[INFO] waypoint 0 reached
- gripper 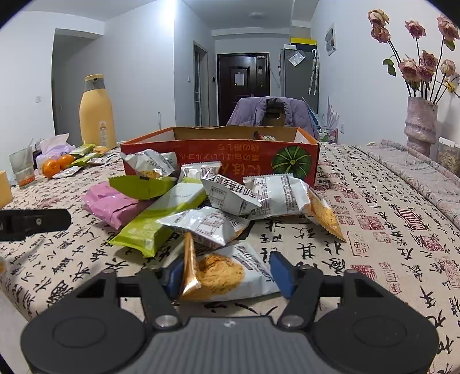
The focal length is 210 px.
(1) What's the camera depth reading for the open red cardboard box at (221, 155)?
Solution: roughly 1.0 ft
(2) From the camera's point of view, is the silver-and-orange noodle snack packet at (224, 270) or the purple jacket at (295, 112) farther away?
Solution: the purple jacket
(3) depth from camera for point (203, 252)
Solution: roughly 0.5 ft
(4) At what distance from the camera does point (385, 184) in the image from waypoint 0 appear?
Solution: roughly 1.1 ft
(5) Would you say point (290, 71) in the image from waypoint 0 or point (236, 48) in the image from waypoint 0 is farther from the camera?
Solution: point (236, 48) in the image from waypoint 0
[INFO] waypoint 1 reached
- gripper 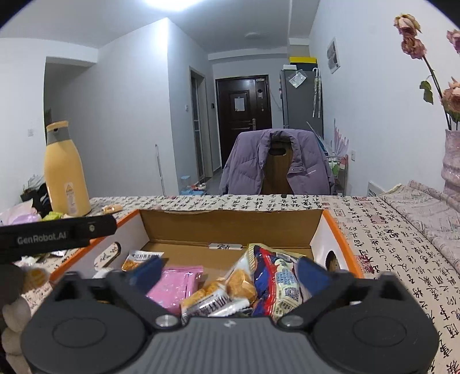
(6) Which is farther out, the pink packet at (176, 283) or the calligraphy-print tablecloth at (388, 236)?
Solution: the calligraphy-print tablecloth
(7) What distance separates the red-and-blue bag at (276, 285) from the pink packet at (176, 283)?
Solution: roughly 0.4 ft
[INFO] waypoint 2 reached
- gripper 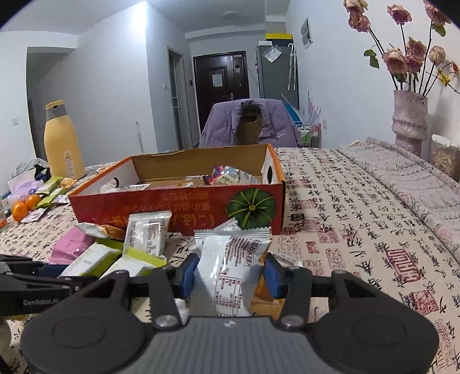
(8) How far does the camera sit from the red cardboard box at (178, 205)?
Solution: roughly 0.8 ft
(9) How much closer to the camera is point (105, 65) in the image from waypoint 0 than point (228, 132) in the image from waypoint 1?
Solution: 7.0 ft
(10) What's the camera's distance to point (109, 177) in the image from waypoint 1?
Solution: roughly 9.6 ft
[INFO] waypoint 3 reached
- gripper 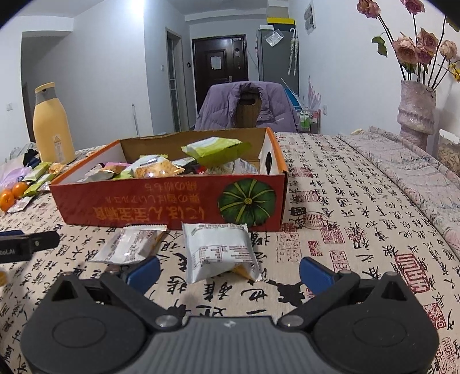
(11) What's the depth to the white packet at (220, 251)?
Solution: roughly 0.6 ft
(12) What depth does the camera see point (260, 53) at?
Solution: roughly 7.7 ft
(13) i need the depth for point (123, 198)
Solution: roughly 0.7 ft
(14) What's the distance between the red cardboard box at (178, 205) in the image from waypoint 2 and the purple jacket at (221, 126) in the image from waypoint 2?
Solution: roughly 3.4 ft
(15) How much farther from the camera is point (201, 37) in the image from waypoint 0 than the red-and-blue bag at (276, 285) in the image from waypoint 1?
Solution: 9.4 ft
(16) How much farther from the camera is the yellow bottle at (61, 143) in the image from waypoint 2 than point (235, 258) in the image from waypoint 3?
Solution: 1.2 ft
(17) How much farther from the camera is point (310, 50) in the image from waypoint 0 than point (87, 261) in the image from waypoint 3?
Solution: 7.0 ft
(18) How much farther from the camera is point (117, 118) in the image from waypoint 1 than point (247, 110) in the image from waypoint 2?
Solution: 4.7 ft
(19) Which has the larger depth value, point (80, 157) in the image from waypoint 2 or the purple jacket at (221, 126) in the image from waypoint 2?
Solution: the purple jacket at (221, 126) in the image from waypoint 2
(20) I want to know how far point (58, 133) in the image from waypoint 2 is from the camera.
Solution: roughly 1.7 ft
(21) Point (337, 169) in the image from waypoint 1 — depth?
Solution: roughly 5.6 ft
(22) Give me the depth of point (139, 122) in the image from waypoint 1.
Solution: roughly 8.4 ft
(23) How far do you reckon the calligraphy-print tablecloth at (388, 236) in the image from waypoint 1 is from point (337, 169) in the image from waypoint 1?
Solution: roughly 5.1 ft
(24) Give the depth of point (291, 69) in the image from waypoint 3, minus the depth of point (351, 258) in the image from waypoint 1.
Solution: 7.2 ft
